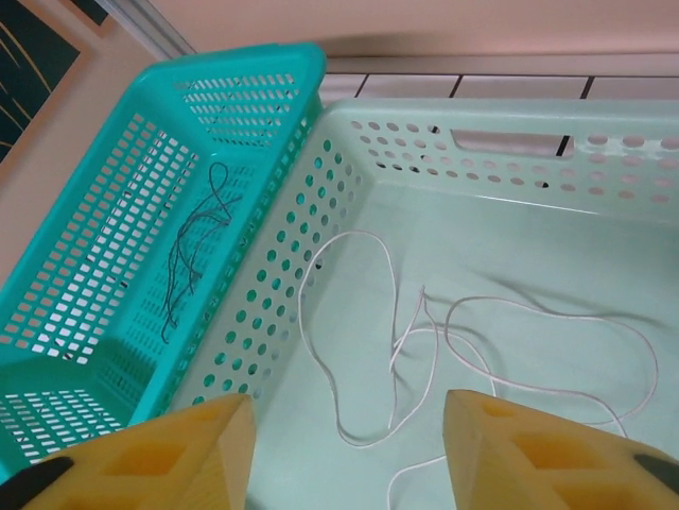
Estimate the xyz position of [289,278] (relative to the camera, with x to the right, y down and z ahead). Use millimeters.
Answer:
(-35, 14, 296)

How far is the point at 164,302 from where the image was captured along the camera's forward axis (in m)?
0.417

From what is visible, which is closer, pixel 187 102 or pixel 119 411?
pixel 119 411

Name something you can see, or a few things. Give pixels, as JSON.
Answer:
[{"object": "whitish cable", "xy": [424, 352]}]

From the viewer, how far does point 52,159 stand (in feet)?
1.835

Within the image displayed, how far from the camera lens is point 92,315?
1.386 ft

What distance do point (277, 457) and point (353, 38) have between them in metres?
0.401

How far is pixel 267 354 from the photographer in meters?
0.295

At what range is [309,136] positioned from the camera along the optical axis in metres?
0.283

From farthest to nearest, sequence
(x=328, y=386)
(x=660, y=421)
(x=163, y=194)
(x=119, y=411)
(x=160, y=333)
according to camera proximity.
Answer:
(x=163, y=194), (x=160, y=333), (x=119, y=411), (x=328, y=386), (x=660, y=421)

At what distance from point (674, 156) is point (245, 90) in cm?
30.8

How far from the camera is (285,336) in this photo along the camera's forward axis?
307 millimetres

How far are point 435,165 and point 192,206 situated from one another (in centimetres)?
28.6

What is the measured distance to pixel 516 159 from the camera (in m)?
0.245

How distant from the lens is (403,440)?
0.255m

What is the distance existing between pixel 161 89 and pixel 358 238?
26.3 centimetres

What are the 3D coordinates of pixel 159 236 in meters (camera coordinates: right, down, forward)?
(-0.196, -0.025, 0.456)

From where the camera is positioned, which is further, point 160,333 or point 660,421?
point 160,333
